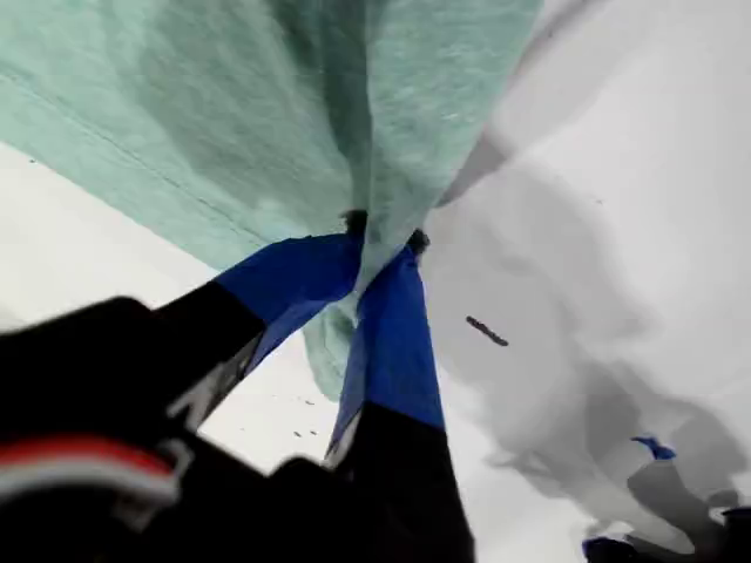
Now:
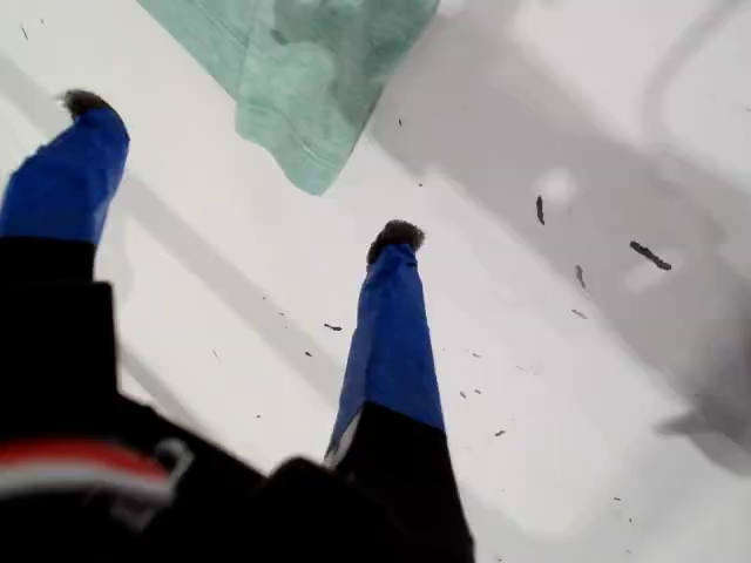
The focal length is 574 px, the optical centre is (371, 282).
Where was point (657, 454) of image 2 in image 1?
[492, 482]
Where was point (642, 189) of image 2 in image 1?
[477, 271]
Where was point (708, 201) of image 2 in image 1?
[545, 288]
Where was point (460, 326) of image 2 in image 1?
[290, 376]
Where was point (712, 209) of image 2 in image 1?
[550, 296]
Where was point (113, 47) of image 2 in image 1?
out of view
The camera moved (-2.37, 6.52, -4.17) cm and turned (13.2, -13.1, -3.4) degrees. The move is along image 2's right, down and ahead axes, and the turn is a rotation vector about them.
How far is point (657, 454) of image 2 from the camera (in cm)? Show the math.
Same point in image 1: (492, 482)
Lens distortion: small
Corrected for the turn = (492, 482) rotated by (-13.2, 13.1, 3.4) degrees = (645, 686)
Shift in y = 686 − 454 = 232 px
Pixels from centre = 686 − 282 = 404 px
Depth = (focal length × move down − pixels from centre × move ahead) / shift = (574 × 6.52 − 404 × (-4.17)) / 232 = (3742.48 − (-1684.68)) / 232 = 5427.16 / 232 = 23.4 cm
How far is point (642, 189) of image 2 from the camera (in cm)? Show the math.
Same point in image 1: (477, 271)
Lens distortion: small
Corrected for the turn = (477, 271) rotated by (-13.2, 13.1, 3.4) degrees = (623, 421)
Shift in y = 421 − 189 = 232 px
Pixels from centre = 421 − 282 = 139 px
Depth = (focal length × move down − pixels from centre × move ahead) / shift = (574 × 6.52 − 139 × (-4.17)) / 232 = (3742.48 − (-579.63)) / 232 = 4322.11 / 232 = 18.6 cm
